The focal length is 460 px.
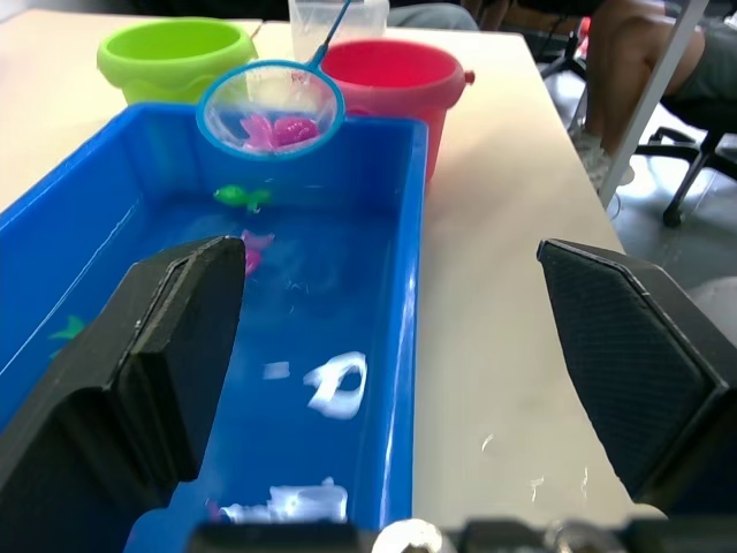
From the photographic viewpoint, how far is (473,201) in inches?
14.25

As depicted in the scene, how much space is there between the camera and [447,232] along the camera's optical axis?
0.331 meters

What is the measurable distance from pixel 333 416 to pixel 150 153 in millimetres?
213

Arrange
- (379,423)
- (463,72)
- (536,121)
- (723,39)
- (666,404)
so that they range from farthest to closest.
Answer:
(723,39), (536,121), (463,72), (379,423), (666,404)

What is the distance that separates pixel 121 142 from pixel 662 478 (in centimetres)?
30.5

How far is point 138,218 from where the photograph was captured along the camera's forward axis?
0.298 m

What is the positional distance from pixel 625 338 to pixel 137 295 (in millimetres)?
74

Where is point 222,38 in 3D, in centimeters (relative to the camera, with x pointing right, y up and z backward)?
(-12.5, 20.2, -38.4)

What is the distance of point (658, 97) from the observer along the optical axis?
112.9 centimetres

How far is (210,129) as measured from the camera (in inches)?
10.25

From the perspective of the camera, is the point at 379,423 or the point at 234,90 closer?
the point at 379,423

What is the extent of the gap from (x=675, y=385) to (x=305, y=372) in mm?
186

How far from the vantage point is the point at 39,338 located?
230 mm

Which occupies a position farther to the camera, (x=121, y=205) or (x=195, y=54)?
(x=195, y=54)

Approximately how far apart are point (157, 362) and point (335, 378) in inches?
6.83

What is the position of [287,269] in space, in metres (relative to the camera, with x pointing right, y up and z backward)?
(-0.051, 0.003, -0.285)

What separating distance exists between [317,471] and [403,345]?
2.80 inches

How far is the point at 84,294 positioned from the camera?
0.842ft

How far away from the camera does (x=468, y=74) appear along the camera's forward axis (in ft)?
1.129

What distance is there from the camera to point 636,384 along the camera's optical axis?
2.65 inches

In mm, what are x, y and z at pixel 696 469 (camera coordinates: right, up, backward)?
(44, -27, -60)

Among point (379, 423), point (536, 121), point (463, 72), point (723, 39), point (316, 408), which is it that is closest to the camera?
point (379, 423)

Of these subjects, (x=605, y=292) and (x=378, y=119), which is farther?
(x=378, y=119)
